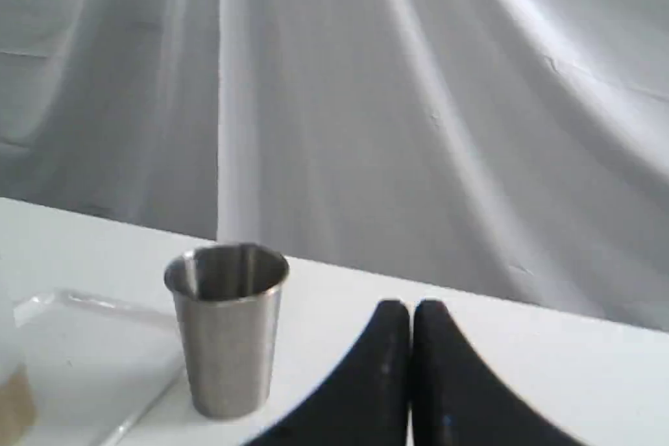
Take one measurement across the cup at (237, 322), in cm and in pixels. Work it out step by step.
Actual size ~ 13.7 cm
Endpoints: (219, 245), (258, 408)
Size in pixels = sqrt((258 - 219)**2 + (408 - 245)**2) = 168 px
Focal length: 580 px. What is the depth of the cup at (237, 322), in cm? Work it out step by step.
Depth = focal length * actual size / size in pixels = 580 * 13.7 / 168 = 47.3 cm
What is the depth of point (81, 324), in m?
0.558
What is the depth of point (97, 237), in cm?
71.2
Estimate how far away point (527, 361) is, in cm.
60.6
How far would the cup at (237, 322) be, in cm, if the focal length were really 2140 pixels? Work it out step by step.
Depth = focal length * actual size / size in pixels = 2140 * 13.7 / 168 = 174.5 cm
